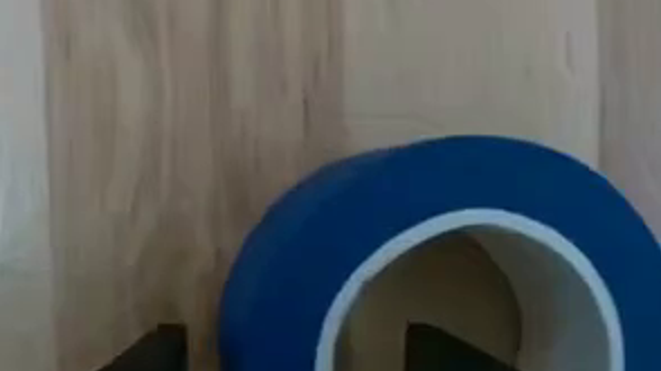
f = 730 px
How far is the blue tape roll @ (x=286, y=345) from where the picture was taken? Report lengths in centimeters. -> 9.1 centimeters
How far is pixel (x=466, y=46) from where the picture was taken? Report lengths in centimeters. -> 12.1 centimeters
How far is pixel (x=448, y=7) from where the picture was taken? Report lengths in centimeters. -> 12.1 centimeters
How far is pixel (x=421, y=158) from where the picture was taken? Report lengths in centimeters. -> 9.6 centimeters
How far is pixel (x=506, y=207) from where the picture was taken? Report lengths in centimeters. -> 9.7 centimeters
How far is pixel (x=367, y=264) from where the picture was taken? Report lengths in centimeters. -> 9.2 centimeters
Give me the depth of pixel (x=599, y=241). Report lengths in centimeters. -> 10.1 centimeters
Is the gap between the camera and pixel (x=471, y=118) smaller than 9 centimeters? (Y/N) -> N
